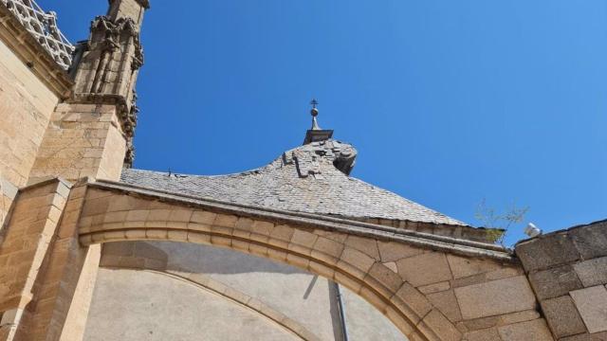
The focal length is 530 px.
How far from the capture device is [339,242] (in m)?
3.89

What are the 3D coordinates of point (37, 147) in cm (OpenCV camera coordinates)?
(-286, -25, 565)

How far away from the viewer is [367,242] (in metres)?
3.84

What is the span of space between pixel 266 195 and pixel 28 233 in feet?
19.1

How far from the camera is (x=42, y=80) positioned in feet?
19.8

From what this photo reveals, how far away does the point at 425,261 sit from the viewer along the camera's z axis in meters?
3.65

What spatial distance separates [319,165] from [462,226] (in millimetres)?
4352

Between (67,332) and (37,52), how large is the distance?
3.34m

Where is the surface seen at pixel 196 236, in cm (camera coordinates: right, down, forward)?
(-89, 55, 436)

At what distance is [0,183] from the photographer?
490cm

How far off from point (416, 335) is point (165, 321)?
12.5ft

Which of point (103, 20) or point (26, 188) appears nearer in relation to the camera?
point (26, 188)

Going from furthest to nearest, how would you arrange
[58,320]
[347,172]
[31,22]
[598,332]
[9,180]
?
[347,172] → [31,22] → [9,180] → [58,320] → [598,332]

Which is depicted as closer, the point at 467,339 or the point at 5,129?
the point at 467,339

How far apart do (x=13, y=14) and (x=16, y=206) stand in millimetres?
2201

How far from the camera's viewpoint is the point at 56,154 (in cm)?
558

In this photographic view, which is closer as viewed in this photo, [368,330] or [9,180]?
[9,180]

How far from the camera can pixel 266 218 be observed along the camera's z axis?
420 centimetres

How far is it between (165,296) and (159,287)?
17cm

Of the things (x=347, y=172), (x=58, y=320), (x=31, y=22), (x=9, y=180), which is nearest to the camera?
(x=58, y=320)

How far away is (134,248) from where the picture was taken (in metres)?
6.87

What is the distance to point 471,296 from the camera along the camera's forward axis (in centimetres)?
343

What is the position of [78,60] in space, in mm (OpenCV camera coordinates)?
(-3064, -1503, 7145)
